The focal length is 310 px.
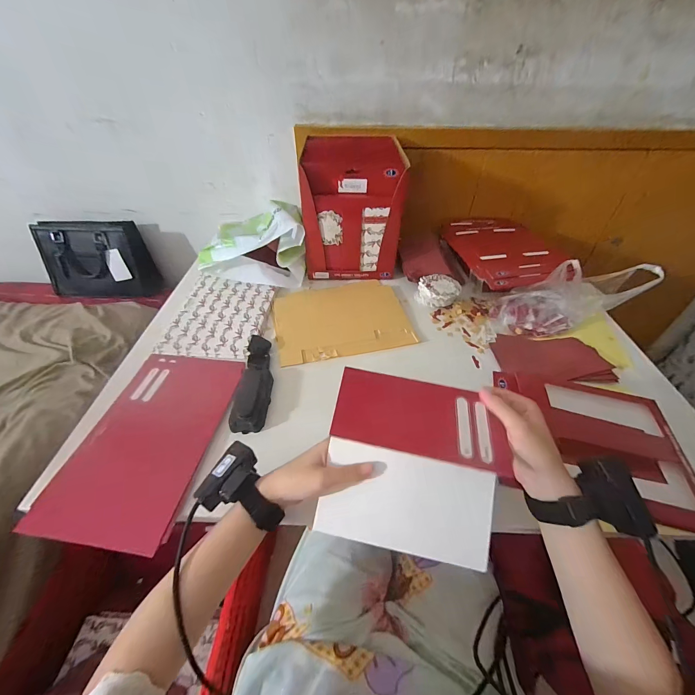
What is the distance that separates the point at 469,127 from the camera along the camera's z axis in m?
0.733

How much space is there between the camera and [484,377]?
1.709ft

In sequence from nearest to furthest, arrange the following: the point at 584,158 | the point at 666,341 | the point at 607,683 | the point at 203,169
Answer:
the point at 607,683, the point at 203,169, the point at 584,158, the point at 666,341

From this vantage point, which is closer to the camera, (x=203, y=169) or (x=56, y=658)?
(x=56, y=658)

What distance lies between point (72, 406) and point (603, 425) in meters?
0.938

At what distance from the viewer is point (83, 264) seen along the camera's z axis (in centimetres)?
85.2

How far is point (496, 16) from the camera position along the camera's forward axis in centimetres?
61.3

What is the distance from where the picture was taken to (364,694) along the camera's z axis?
0.335 meters

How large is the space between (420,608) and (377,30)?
3.369 feet

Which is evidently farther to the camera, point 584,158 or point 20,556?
point 584,158

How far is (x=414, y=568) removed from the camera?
43.7cm

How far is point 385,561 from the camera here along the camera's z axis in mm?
451

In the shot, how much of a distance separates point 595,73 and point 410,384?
2.897 feet

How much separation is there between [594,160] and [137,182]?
50.46 inches

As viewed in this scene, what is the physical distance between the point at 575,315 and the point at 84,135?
1188mm

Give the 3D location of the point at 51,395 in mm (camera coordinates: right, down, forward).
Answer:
(-593, 95, 618)

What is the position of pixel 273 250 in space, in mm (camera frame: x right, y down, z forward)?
(-163, -213, 677)

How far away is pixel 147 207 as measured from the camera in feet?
2.871

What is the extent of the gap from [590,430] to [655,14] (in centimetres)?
84.4

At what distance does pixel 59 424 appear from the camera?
584mm

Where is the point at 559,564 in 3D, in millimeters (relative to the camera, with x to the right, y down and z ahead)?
(212, 217, 308)

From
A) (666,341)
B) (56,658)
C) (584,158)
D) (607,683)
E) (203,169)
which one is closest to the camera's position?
(607,683)

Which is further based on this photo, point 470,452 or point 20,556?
point 20,556
